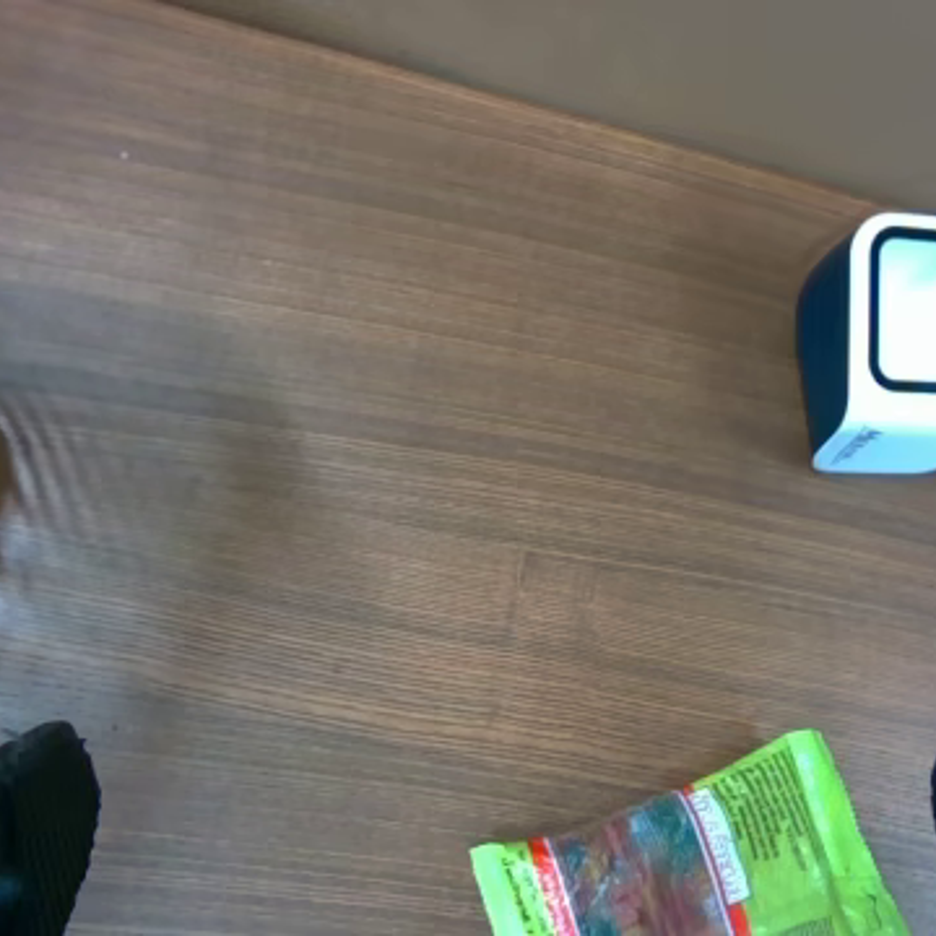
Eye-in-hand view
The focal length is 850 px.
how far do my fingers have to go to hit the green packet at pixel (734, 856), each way It needs 10.0 cm right, 25.3 cm down and 19.5 cm forward.
